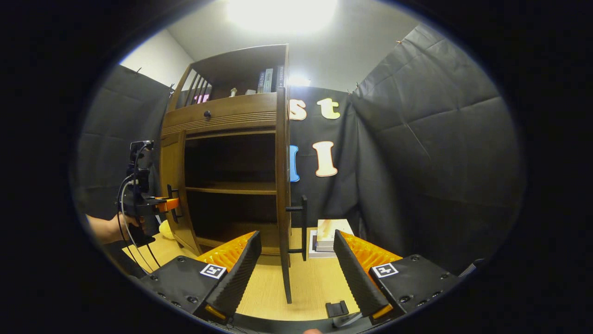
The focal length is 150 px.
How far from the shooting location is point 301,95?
1306 mm

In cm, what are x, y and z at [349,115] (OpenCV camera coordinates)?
(48.2, -58.2, 126.4)

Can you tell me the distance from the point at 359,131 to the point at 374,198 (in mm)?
637

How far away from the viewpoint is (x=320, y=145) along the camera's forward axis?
4.007ft

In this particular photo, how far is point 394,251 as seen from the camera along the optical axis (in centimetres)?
62.0

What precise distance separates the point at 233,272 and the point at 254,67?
3.317 feet

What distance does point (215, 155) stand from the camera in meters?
0.802

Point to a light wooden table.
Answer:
(305, 287)

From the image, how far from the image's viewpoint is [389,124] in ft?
2.397

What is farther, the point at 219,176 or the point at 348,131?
the point at 348,131

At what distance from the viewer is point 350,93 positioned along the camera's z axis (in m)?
1.326

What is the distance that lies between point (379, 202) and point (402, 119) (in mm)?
594

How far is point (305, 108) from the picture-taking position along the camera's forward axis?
1.276m

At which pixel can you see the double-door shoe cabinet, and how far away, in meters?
(231, 116), 0.461 meters

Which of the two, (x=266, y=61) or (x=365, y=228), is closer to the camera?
(x=266, y=61)

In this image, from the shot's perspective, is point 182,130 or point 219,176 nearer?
point 182,130

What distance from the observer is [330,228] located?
70.5cm

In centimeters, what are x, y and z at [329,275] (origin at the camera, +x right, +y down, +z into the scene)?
(12.5, 46.9, 44.0)

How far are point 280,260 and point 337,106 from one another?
1447 millimetres
